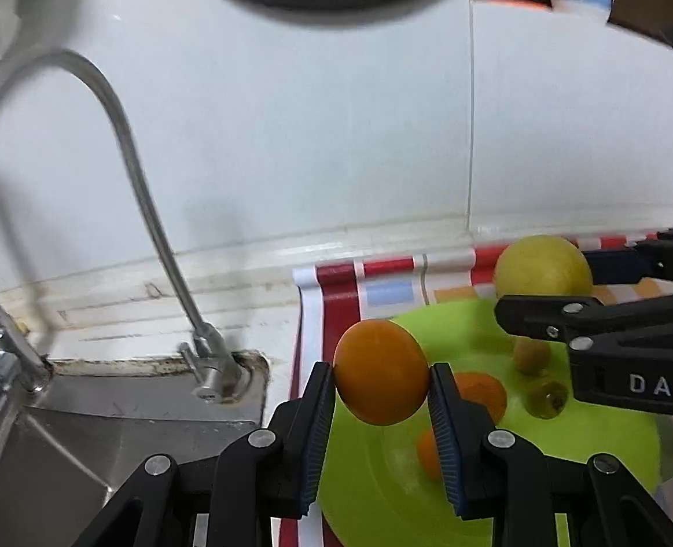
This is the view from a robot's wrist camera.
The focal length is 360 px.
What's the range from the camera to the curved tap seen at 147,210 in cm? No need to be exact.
18 cm.

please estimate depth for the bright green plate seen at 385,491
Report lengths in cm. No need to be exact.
16 cm.

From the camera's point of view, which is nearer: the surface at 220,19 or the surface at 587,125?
The surface at 220,19.

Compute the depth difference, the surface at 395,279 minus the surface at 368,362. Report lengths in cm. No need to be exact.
20 cm.

